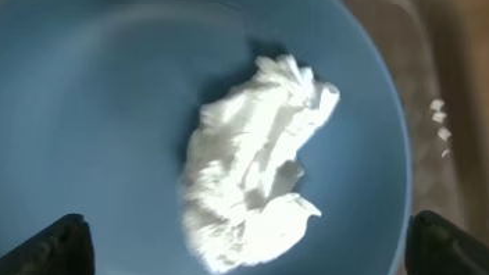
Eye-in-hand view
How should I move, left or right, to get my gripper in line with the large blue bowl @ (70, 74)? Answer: left
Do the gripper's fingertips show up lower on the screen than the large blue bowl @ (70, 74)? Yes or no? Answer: yes
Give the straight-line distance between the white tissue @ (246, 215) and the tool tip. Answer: 10.0 cm
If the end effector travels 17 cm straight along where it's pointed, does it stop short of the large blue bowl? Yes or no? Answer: no
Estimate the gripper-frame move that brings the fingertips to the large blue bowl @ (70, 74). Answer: 8.3 cm to the left, then 2.2 cm down, then 12.4 cm forward
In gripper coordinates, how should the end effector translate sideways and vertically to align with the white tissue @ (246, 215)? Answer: 0.1 cm to the right, then 6.6 cm down
